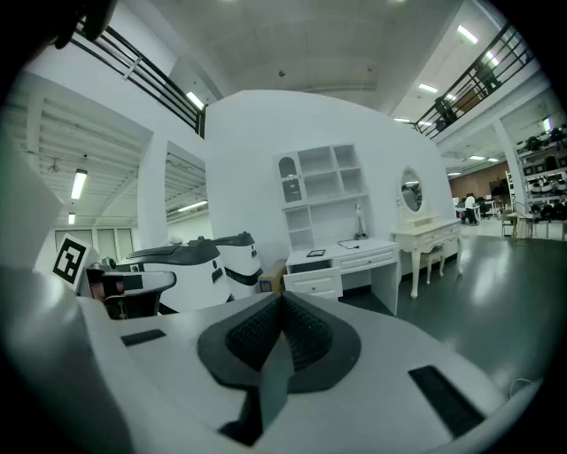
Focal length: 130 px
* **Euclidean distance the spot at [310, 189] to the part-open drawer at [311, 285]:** 3.9 ft
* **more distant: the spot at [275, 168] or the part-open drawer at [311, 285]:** the spot at [275, 168]
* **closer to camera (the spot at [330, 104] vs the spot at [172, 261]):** the spot at [172, 261]
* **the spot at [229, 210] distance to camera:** 6.0 ft
